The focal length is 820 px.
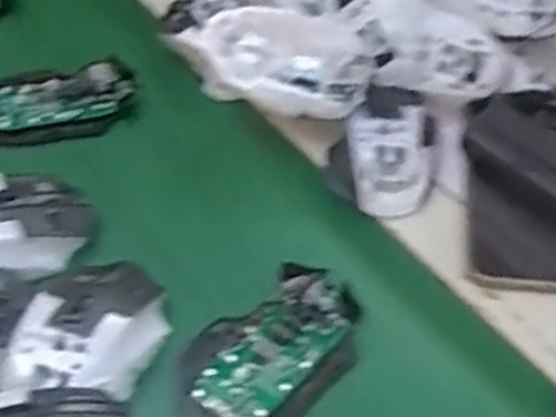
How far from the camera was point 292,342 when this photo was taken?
46.9cm

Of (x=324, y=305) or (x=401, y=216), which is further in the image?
(x=401, y=216)

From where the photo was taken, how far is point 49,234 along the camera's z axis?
20.39 inches

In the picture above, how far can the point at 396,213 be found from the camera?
0.539 metres

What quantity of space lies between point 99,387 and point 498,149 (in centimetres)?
28.7

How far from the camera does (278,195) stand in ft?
1.859

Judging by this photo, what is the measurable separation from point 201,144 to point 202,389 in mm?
209

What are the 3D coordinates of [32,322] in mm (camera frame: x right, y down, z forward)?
(-129, 60, 455)

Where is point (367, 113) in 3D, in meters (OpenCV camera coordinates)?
(0.061, -0.064, 0.549)

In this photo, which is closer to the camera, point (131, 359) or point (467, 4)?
point (131, 359)

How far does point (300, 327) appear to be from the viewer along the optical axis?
47.3 centimetres

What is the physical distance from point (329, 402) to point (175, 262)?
0.153m

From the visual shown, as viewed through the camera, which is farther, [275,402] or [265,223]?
[265,223]

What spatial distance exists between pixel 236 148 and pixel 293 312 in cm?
16.8

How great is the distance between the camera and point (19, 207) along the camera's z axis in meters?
0.512

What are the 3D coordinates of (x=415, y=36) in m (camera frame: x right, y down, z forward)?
(0.097, -0.121, 0.564)

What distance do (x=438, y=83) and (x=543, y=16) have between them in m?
0.088

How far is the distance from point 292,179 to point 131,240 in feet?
0.375

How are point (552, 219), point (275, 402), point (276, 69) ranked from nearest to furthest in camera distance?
point (275, 402), point (552, 219), point (276, 69)

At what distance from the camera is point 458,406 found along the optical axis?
452 millimetres

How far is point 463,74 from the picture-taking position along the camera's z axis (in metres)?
0.578

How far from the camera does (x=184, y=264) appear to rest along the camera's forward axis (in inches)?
21.48

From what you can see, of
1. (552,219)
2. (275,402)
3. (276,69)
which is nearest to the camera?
(275,402)
